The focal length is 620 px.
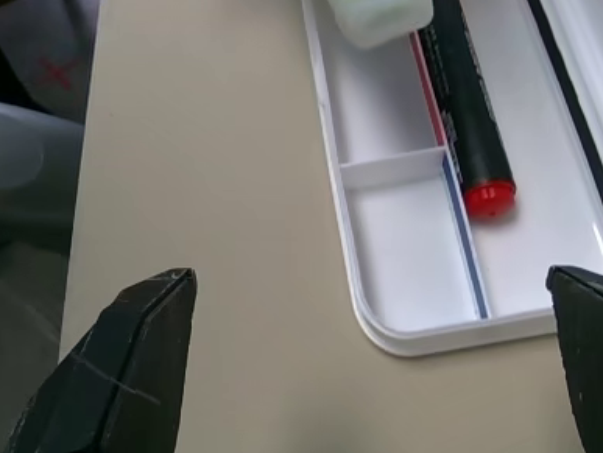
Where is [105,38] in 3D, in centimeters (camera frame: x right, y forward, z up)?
(-8.5, 27.0, 8.1)

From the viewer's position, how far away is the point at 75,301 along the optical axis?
0.700 ft

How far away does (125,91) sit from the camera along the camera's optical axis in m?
0.255

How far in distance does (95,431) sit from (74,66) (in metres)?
1.311

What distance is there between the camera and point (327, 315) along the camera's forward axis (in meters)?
0.198

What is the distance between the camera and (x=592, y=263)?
0.613 feet

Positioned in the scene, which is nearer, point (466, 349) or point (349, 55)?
point (466, 349)

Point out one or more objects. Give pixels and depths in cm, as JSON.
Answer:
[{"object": "open pencil case", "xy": [409, 248], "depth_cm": 20.1}, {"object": "marker", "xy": [463, 100], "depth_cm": 21.0}]

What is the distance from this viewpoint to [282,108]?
0.784 feet

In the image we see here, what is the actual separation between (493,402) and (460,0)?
15.1cm

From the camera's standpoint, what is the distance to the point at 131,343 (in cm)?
9.0

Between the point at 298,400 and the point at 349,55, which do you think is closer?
the point at 298,400

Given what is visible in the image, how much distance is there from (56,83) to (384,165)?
1.191 m

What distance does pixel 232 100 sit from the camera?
245 mm

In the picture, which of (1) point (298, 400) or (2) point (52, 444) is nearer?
(2) point (52, 444)

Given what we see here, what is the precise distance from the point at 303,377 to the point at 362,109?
0.100 m

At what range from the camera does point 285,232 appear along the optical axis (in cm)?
21.4

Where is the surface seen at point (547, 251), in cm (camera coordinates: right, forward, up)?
(7.8, 19.1, -0.8)
